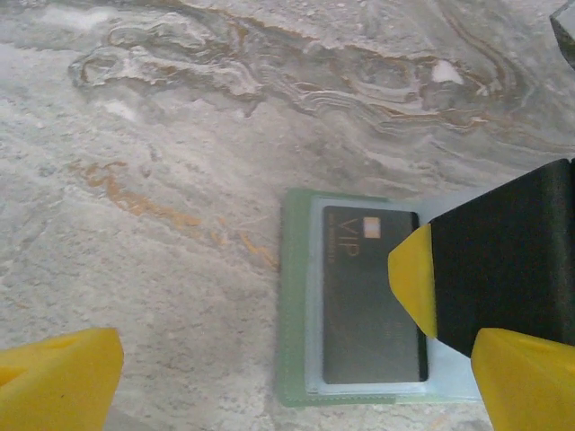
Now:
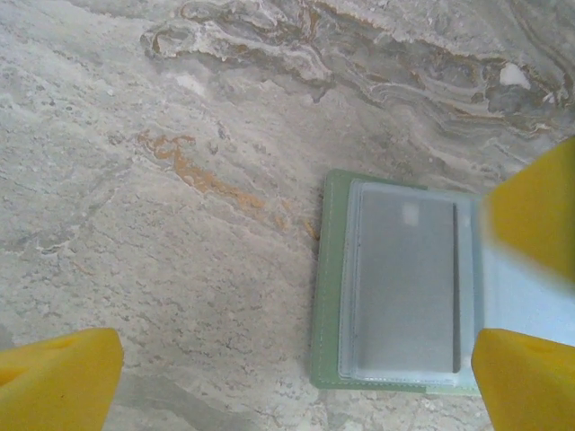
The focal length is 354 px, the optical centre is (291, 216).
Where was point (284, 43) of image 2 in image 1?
[213, 61]
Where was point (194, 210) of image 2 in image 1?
[129, 234]
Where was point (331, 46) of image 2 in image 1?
[261, 59]
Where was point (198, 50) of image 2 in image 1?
[126, 76]
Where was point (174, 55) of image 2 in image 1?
[103, 83]
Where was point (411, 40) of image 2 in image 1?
[342, 47]
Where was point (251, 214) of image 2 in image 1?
[186, 233]
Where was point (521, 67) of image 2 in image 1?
[453, 64]
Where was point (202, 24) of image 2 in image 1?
[129, 50]
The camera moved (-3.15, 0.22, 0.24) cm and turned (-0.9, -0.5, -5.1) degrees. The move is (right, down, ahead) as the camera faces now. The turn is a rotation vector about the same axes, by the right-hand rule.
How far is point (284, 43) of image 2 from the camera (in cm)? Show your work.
Same point in image 1: (213, 61)
Lens distortion: small
Without the rotation = (213, 61) rotated by (0.9, 0.5, 5.1) degrees = (230, 48)
Disparity in x = 230 - 284 = -54 px
Pixels from centre = 230 - 291 = -61 px
Depth = (focal length · move right - pixels from centre · move ahead) / disparity = (354 · (-3.15) - (-61) · 0.24) / (-54) = (-1115.1 - (-14.64)) / (-54) = -1100.46 / (-54) = 20.4 cm
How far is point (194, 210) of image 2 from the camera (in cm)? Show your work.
Same point in image 1: (129, 234)
Lens distortion: small
Without the rotation = (129, 234) rotated by (0.9, 0.5, 5.1) degrees = (132, 214)
Disparity in x = 132 - 194 = -62 px
Pixels from centre = 132 - 291 = -159 px
Depth = (focal length · move right - pixels from centre · move ahead) / disparity = (354 · (-3.15) - (-159) · 0.24) / (-62) = (-1115.1 - (-38.16)) / (-62) = -1076.94 / (-62) = 17.4 cm
